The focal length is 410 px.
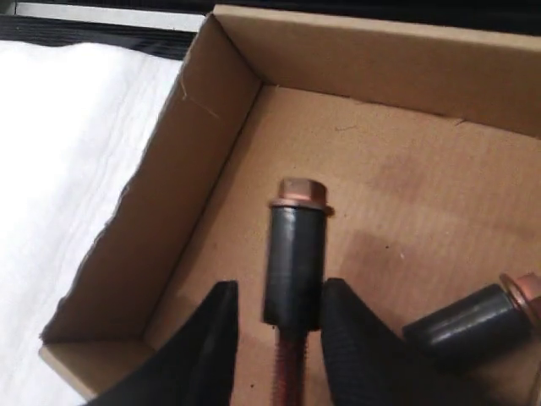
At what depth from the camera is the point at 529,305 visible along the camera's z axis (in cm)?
12.7

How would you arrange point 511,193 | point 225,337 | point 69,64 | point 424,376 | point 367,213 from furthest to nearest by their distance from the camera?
point 69,64 → point 367,213 → point 511,193 → point 225,337 → point 424,376

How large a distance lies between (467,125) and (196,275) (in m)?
0.138

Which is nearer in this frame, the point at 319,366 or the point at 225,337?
the point at 225,337

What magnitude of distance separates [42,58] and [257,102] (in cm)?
22.6

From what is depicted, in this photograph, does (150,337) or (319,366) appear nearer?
(319,366)

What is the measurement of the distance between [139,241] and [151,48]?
0.516 feet

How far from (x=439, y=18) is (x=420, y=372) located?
17.3 centimetres

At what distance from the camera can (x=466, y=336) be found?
131mm

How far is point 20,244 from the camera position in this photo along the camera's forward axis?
0.271m

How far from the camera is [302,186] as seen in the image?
0.399 feet

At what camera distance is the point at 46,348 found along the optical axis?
0.513 feet

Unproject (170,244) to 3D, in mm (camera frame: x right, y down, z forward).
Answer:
(-49, 28, 199)

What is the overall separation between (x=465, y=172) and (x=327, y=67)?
0.071 metres

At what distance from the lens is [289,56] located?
0.595 ft

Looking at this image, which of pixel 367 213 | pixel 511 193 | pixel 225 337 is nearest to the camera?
pixel 225 337

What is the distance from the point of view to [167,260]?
0.200 metres

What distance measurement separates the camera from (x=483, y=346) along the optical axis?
13.0 centimetres

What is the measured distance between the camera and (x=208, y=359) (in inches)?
3.17

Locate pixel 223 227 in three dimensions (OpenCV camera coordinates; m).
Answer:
(-0.025, 0.020, 0.203)

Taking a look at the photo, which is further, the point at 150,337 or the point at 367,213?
the point at 150,337

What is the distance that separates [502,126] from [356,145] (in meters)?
0.058

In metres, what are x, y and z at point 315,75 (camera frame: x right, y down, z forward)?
(0.019, -0.050, 0.189)
